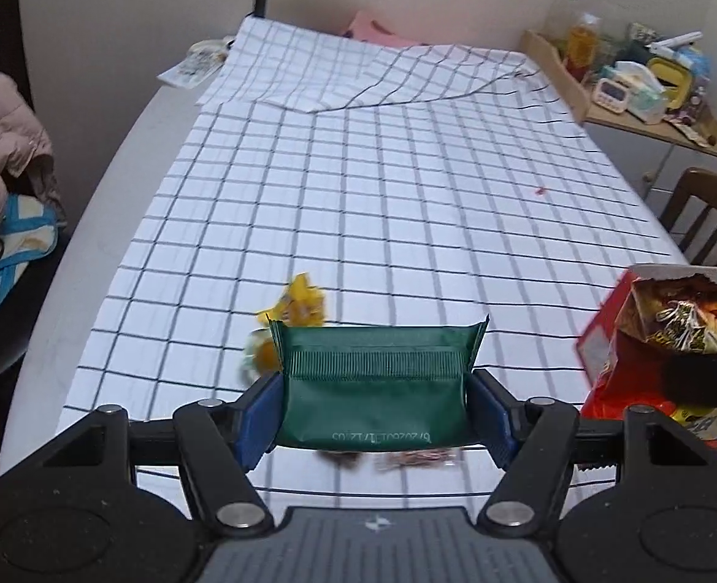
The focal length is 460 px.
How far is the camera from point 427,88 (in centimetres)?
77.6

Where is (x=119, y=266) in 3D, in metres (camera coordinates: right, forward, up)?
(-0.231, 0.401, 0.022)

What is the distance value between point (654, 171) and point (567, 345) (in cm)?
77.8

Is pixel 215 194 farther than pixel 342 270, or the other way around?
pixel 215 194

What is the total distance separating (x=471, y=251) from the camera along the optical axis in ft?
1.603

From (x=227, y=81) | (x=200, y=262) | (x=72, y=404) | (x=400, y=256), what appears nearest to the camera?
(x=72, y=404)

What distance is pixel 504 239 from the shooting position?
51.1 centimetres

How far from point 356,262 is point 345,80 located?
0.460 m

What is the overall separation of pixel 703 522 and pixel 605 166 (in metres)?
0.791

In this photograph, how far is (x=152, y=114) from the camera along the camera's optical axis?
0.603 metres

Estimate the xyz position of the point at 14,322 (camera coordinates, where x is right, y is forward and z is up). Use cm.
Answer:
(-62.0, 65.5, -6.4)

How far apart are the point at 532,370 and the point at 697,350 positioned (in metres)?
0.256

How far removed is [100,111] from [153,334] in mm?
936

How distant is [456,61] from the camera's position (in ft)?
2.764

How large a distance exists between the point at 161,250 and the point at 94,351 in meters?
0.129

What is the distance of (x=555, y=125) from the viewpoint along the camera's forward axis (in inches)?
30.02

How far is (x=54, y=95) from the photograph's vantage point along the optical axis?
91.8 cm

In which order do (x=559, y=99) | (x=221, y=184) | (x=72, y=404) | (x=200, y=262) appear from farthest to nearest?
1. (x=559, y=99)
2. (x=221, y=184)
3. (x=200, y=262)
4. (x=72, y=404)

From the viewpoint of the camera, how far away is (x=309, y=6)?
0.886 meters

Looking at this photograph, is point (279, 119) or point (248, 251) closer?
point (248, 251)

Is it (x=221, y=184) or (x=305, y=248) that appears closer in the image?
(x=305, y=248)

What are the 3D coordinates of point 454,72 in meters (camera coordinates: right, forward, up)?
(0.184, 0.808, 0.425)

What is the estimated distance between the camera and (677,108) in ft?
3.102
